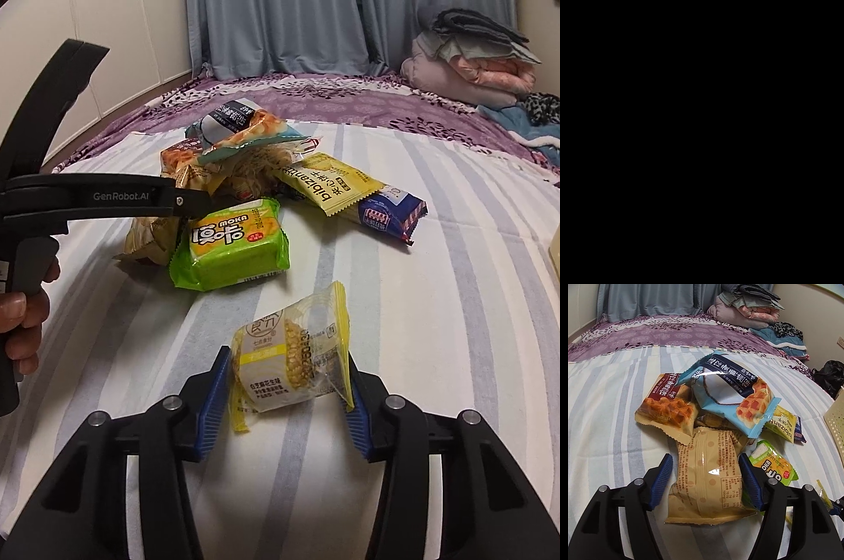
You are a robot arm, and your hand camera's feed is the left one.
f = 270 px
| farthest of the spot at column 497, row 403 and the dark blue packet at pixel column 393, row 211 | dark blue packet at pixel column 393, row 211 |
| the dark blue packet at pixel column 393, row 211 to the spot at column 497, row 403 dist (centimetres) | 14 |
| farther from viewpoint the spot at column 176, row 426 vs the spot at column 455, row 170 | spot at column 455, row 170 |
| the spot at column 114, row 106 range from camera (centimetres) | 72 |
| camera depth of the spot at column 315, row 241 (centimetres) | 18 |
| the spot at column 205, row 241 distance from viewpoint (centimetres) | 15 |
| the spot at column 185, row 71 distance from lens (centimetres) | 104 |
